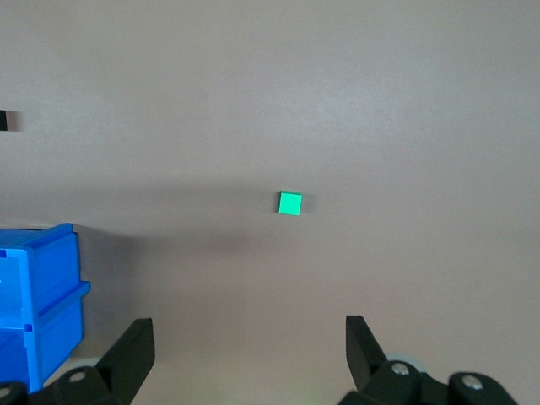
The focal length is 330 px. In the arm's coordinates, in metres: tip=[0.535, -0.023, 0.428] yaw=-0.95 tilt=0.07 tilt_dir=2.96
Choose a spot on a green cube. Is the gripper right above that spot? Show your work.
Green cube: at (289, 200)
Spot straight below the gripper: (276, 196)
Gap right in the picture ~ 0.024 m
Gap up in the picture ~ -0.002 m
Picture right, in the arm's axes = (cos(yaw), sin(yaw)) = (cos(-0.95), sin(-0.95)) = (0.582, -0.813)
Picture up, in the arm's axes = (-sin(yaw), cos(yaw)) = (0.813, 0.582)
Move = gap right * picture right + gap up * picture up = 0.024 * (0.582, -0.813) + (-0.002) * (0.813, 0.582) = (0.012, -0.021) m
Goal = tip + move = (0.535, -0.023) + (0.012, -0.021) = (0.547, -0.044) m
Length of the move = sqrt(0.012**2 + (-0.021)**2) = 0.024 m
Lined up (within 0.02 m)? 0.024 >= 0.02, so no
